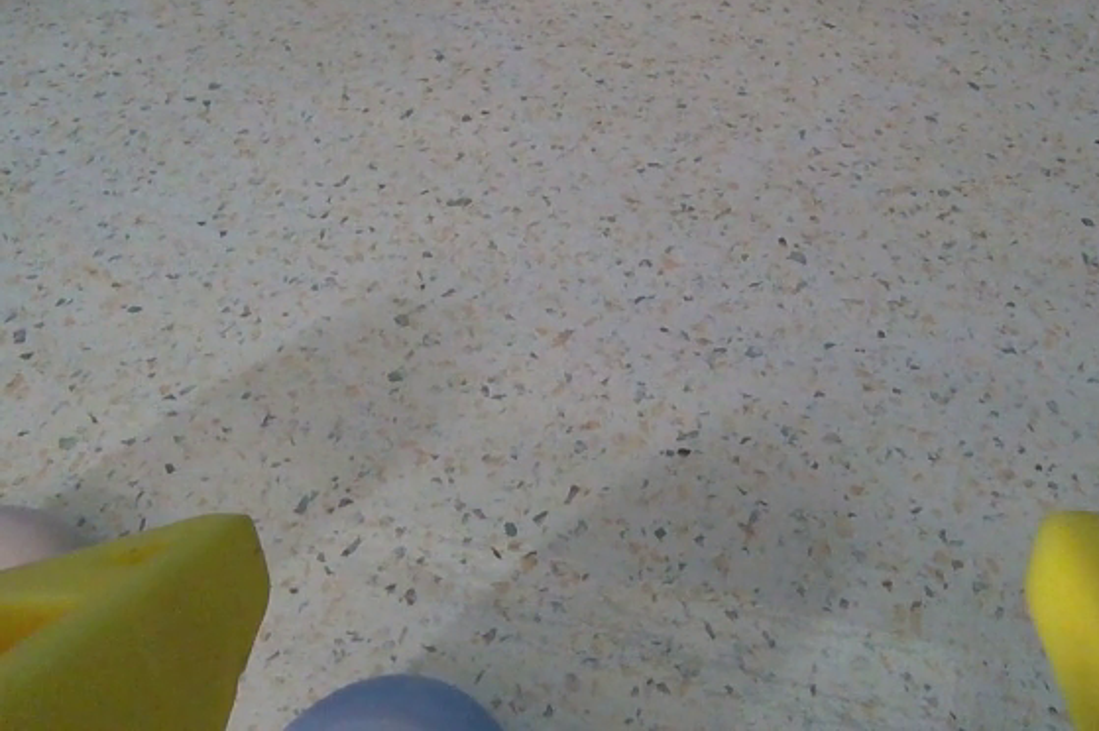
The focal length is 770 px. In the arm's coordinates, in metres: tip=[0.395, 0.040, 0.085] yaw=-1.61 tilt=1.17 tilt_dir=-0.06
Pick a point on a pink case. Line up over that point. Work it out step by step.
Pink case: at (28, 535)
Going straight down, the gripper lands at: (633, 692)
Error right in the image ~ -0.121 m
Error up in the image ~ 0.025 m
Image right, in the arm's axes = (cos(yaw), sin(yaw)) = (cos(-1.61), sin(-1.61)) = (-0.039, -0.999)
Image up, in the arm's axes = (-sin(yaw), cos(yaw)) = (0.999, -0.039)
Move = error right * image right + error up * image up = -0.121 * (-0.039, -0.999) + 0.025 * (0.999, -0.039) = (0.030, 0.120) m
Goal = tip + move = (0.395, 0.040) + (0.030, 0.120) = (0.425, 0.160) m
Distance to move = sqrt(0.030**2 + 0.120**2) = 0.124 m
Lined up already (within 0.02 m)? 0.124 >= 0.02, so no
